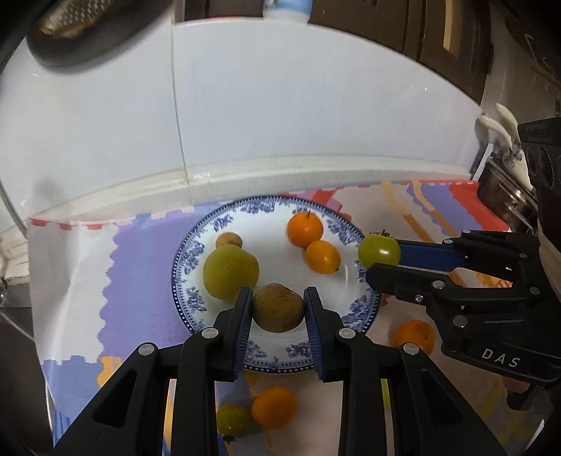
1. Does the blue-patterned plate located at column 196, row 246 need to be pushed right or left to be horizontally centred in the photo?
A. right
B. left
A. right
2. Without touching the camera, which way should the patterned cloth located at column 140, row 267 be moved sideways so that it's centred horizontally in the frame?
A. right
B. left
A. right
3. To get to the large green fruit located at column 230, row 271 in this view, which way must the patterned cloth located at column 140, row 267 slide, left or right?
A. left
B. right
B. right
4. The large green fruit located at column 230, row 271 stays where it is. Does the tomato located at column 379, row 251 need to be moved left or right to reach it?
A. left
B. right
A. left
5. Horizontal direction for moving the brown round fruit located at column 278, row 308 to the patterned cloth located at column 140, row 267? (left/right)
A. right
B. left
B. left
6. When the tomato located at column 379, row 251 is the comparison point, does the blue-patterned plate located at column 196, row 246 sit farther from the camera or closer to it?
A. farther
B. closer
A. farther
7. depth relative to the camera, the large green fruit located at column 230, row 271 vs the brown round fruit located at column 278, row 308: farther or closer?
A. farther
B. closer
A. farther
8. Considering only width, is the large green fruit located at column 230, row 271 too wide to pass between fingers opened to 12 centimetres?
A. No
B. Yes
A. No
